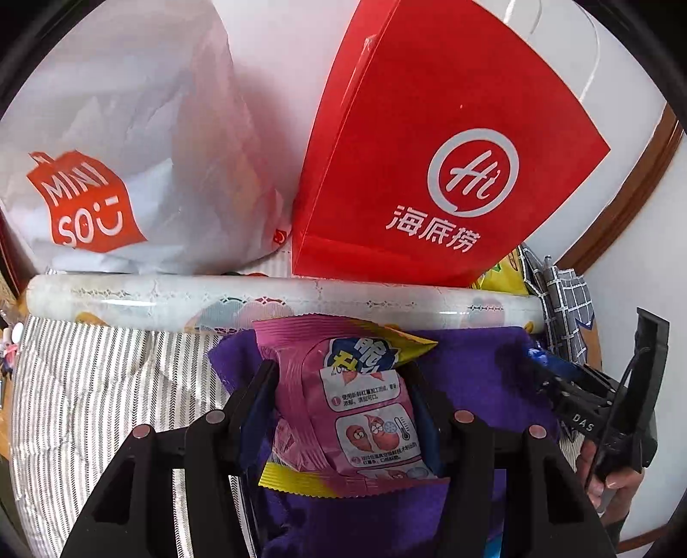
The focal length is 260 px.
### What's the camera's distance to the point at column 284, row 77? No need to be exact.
7 inches

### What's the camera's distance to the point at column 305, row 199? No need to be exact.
9 inches

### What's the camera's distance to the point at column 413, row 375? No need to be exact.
4 inches

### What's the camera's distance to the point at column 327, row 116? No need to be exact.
7 inches

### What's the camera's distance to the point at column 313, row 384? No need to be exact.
3 inches

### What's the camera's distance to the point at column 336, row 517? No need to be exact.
6 inches

